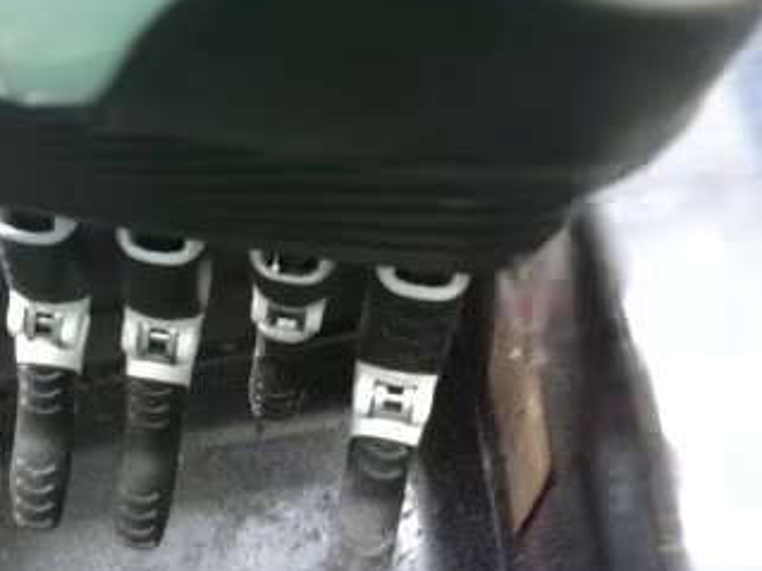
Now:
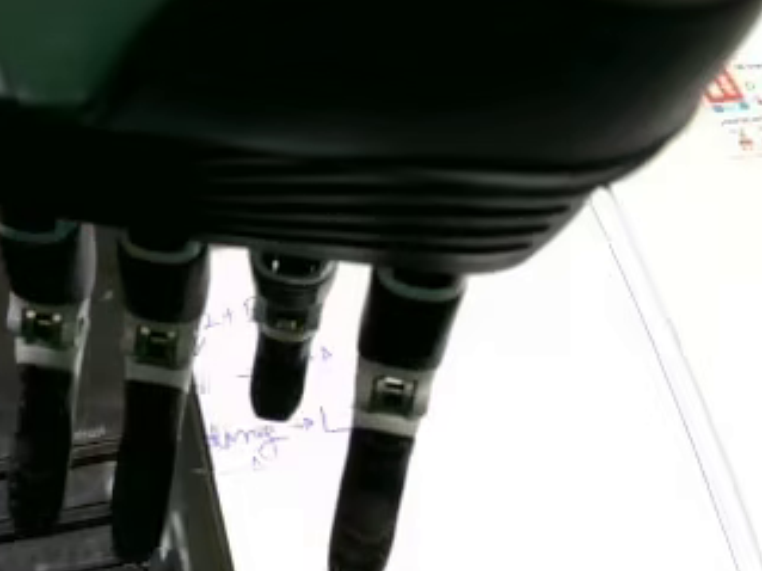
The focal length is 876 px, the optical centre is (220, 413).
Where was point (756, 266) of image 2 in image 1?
out of view
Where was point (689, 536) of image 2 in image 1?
out of view
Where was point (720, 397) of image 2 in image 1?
out of view
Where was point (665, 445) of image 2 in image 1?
out of view
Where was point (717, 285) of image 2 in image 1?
out of view
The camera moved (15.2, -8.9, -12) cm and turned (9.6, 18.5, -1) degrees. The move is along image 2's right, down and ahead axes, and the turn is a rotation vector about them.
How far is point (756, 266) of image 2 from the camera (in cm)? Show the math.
Match in image 1: out of view, so can't triangulate
Estimated depth ≈ 87.4 cm
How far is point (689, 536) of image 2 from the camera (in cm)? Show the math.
Match in image 1: out of view, so can't triangulate
Estimated depth ≈ 76.2 cm
